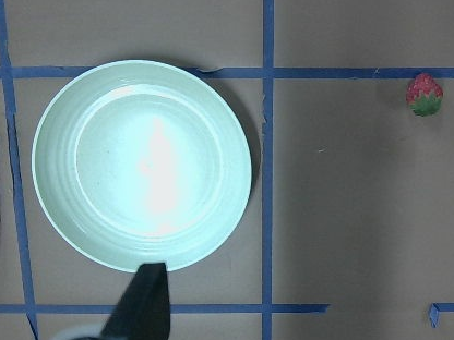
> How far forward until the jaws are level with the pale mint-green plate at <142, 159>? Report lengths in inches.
About 12.1 in.
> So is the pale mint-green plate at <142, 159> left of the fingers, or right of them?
Left.
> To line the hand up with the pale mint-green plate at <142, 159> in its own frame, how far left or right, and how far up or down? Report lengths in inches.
Left by 5.9 in / down by 1.3 in.
